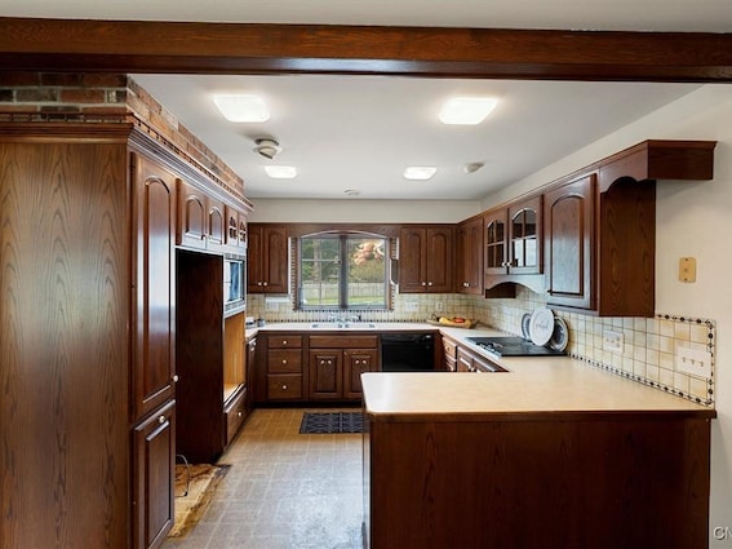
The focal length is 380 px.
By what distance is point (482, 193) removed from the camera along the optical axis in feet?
14.7

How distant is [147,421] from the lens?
68.9 inches

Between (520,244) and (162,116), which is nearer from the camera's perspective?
(162,116)

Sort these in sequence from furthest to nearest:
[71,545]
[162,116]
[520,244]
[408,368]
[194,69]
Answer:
1. [408,368]
2. [520,244]
3. [162,116]
4. [71,545]
5. [194,69]

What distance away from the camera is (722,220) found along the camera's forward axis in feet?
5.67

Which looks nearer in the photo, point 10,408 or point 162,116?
point 10,408

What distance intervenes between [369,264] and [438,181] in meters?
1.56

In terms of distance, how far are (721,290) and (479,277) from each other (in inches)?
88.0

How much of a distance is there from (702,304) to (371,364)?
9.64 ft

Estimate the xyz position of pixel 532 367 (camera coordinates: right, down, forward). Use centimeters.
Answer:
(109, 61, 255)

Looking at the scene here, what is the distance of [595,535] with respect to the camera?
1730 mm

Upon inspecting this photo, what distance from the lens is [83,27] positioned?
1.24 metres

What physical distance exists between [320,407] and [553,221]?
3.01 metres

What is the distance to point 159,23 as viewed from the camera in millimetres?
1252

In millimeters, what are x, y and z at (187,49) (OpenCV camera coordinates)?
(-603, -758, 1262)

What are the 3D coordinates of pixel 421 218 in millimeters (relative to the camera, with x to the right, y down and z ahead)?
(692, -696, 4810)

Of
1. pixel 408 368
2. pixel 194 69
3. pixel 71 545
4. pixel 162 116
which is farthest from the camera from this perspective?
pixel 408 368

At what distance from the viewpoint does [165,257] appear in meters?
1.90

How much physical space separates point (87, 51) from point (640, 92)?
2.40 metres

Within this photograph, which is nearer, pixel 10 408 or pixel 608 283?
pixel 10 408

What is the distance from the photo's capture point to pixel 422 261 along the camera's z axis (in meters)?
4.69

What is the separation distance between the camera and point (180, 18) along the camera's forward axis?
1245mm

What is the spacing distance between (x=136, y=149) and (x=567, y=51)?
175cm
